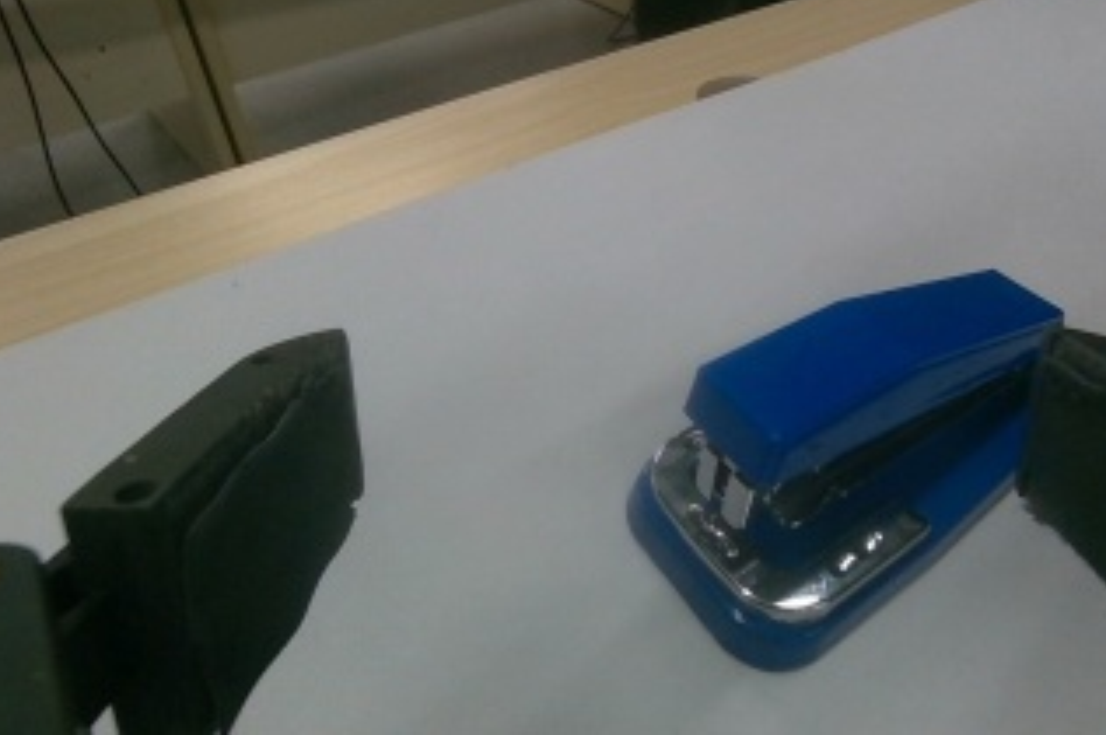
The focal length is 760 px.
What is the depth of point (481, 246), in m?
0.26
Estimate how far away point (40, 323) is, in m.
0.26
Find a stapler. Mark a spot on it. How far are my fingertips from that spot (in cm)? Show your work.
Where the fingertips would meet: at (674, 365), depth ≈ 11.4 cm
Stapler: at (848, 516), depth ≈ 16.7 cm
Ahead = object depth - fingertip depth = 16.7 - 11.4 = 5.3 cm
Right of the fingertips ≈ 4.3 cm
Down from the fingertips ≈ 3.7 cm
Straight-line distance = √(ahead² + right² + down²) = √(5.3² + 4.3² + 3.7²) = 7.8 cm
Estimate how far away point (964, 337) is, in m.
0.17
